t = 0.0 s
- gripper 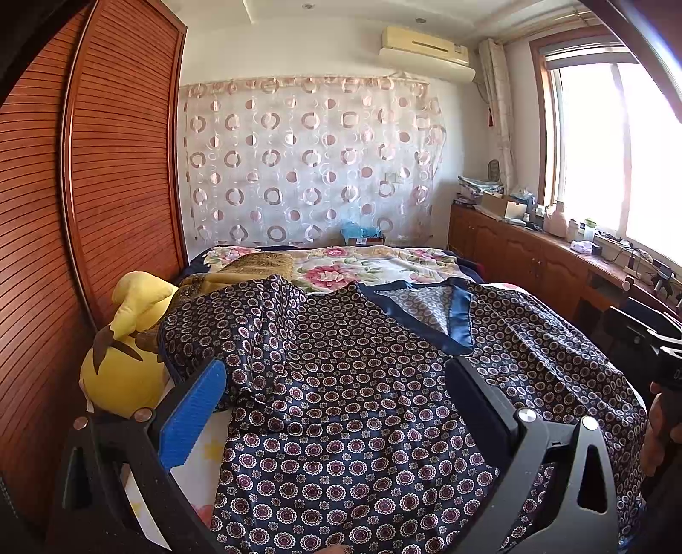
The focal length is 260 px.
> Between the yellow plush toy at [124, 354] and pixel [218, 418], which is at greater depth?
yellow plush toy at [124, 354]
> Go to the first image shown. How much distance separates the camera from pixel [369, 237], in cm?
203.6
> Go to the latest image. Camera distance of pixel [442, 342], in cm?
34.5
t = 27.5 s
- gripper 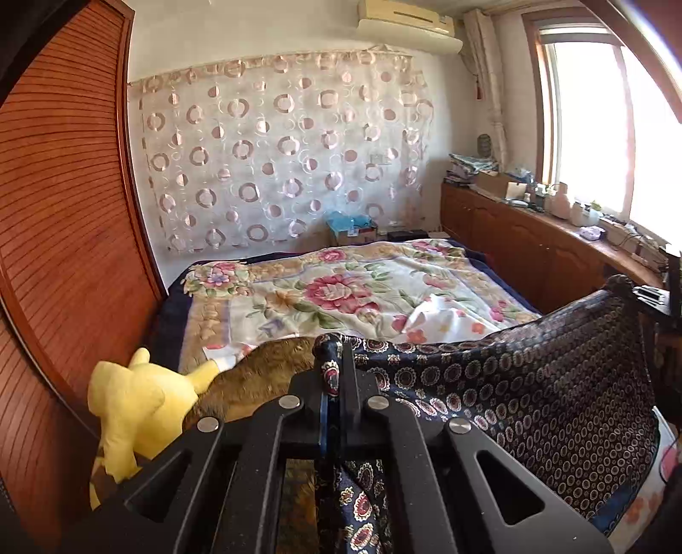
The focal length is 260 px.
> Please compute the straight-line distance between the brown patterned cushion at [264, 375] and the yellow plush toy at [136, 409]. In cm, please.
22.8
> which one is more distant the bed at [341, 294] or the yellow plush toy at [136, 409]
bed
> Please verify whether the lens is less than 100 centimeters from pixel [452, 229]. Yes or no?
no
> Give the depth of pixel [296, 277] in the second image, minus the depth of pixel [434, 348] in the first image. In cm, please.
80.3
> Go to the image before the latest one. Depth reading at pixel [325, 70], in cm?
157.2
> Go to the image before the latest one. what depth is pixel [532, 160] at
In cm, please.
143.6
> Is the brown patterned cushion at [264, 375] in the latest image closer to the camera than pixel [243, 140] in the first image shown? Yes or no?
yes
